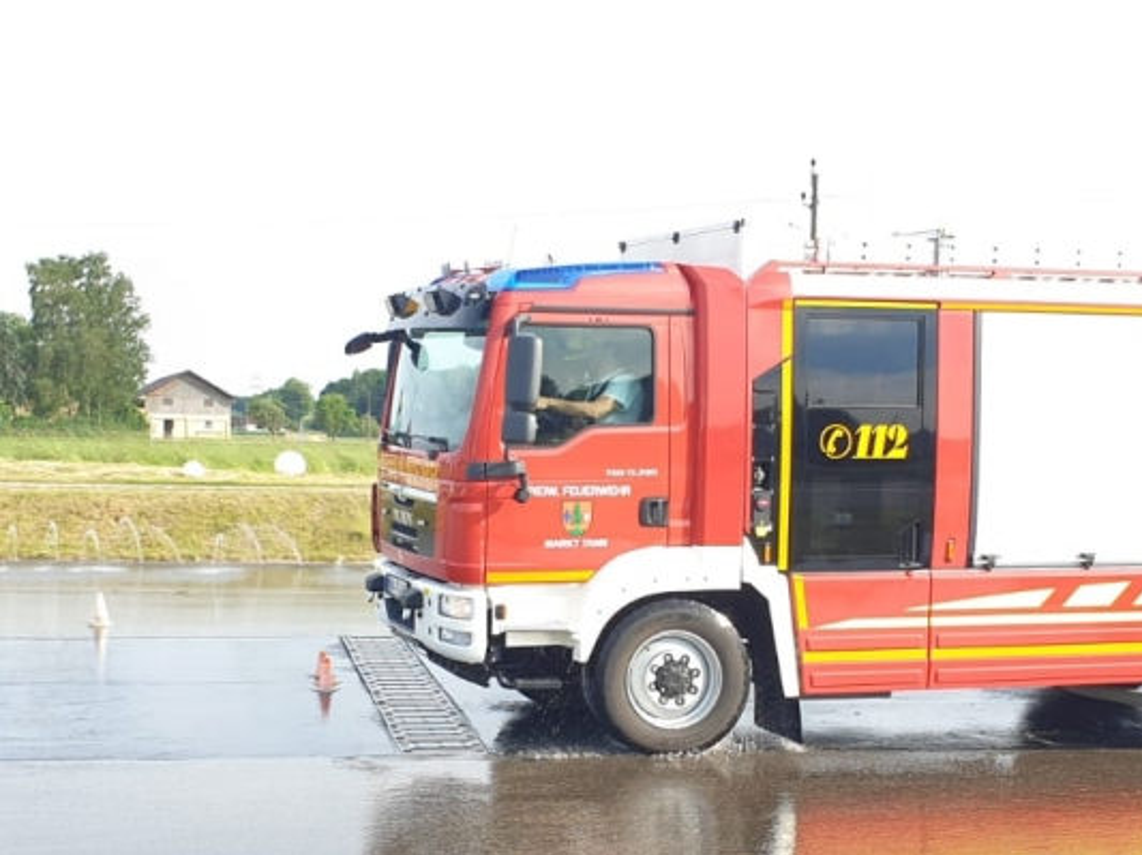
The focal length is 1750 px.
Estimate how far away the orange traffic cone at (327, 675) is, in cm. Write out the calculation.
Endpoints: (319, 650), (330, 694)
Real span ≈ 32.3 cm
Span in pixels = √((330 − 319)² + (694 − 650)²) = 45 px
Depth = focal length × real span / span in pixels = 1750 × 32.3 / 45 = 1256.1 cm
